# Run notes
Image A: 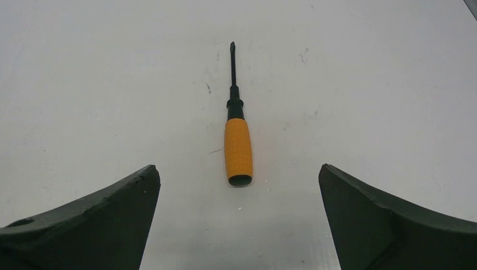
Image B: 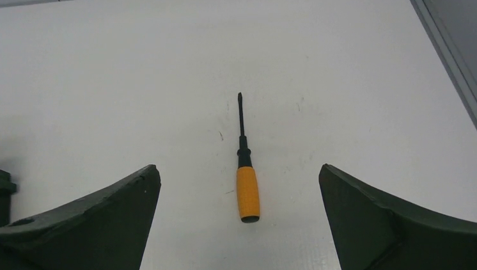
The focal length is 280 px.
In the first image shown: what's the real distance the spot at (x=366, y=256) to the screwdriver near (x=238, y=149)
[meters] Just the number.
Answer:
0.135
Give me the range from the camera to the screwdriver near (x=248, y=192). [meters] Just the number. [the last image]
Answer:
0.276
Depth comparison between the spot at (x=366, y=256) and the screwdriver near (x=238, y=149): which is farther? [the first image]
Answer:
screwdriver near (x=238, y=149)
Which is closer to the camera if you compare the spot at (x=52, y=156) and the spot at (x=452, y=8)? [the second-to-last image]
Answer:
spot at (x=52, y=156)
